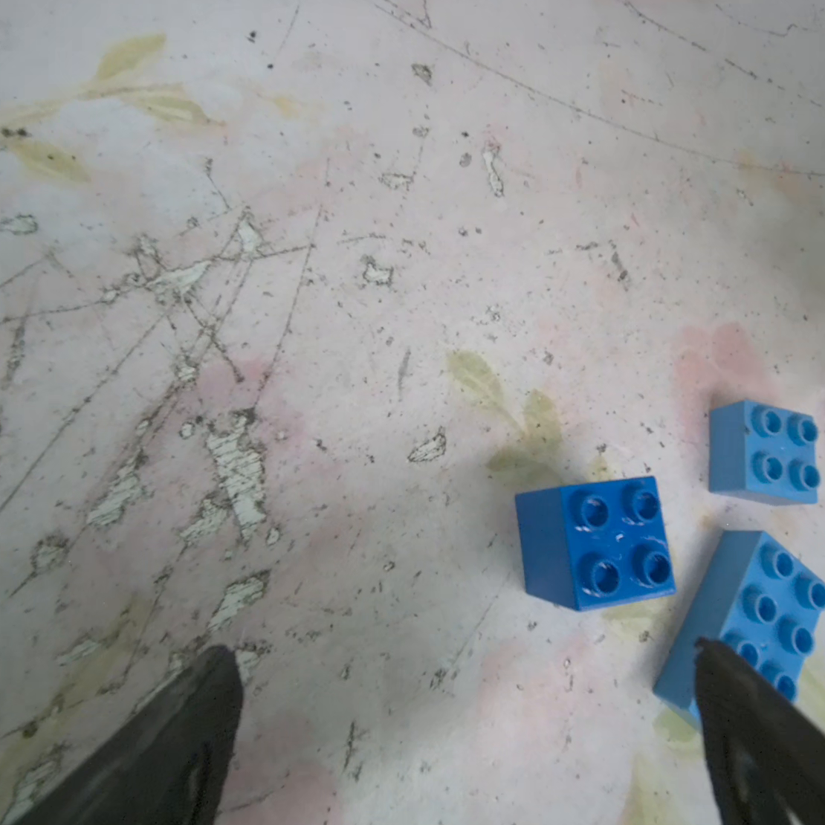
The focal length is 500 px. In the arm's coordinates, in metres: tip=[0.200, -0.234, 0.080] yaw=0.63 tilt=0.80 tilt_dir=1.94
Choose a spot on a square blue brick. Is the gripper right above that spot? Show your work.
Square blue brick: pixel (592, 530)
Going straight down, the gripper lands at: (414, 625)
Gap right in the picture ≈ 0.042 m
Gap up in the picture ≈ 0.026 m
Picture right, in the arm's axes = (cos(yaw), sin(yaw)) = (cos(0.63), sin(0.63)) = (0.808, 0.589)
Picture up, in the arm's axes = (-sin(yaw), cos(yaw)) = (-0.589, 0.808)
Move = gap right * picture right + gap up * picture up = 0.042 * (0.808, 0.589) + 0.026 * (-0.589, 0.808) = (0.019, 0.046) m
Target = tip + move = (0.200, -0.234) + (0.019, 0.046) = (0.219, -0.188) m
Distance to move = sqrt(0.019^2 + 0.046^2) = 0.050 m
Lined up (within 0.02 m)? 0.050 >= 0.02, so no
